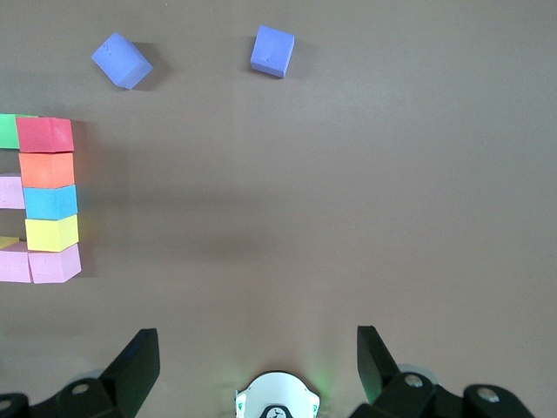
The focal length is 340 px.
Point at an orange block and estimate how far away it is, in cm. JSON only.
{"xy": [43, 170], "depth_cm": 60.1}
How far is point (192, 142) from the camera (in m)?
0.65
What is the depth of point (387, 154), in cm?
64.6
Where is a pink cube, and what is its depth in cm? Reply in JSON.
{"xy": [50, 267], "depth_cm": 63.9}
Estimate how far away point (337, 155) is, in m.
0.65
